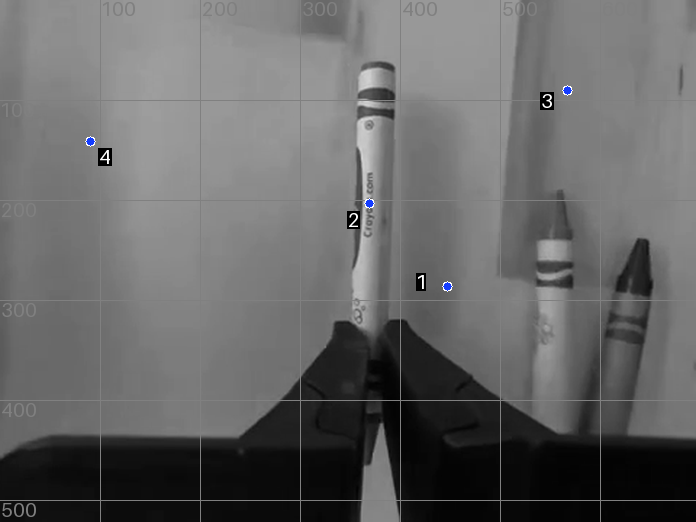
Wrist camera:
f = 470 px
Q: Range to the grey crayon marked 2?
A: roughly 0.10 m
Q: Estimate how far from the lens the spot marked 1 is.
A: roughly 0.12 m
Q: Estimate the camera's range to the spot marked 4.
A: roughly 0.11 m
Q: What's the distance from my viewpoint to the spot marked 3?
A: roughly 0.12 m
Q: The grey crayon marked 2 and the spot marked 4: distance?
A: roughly 0.07 m
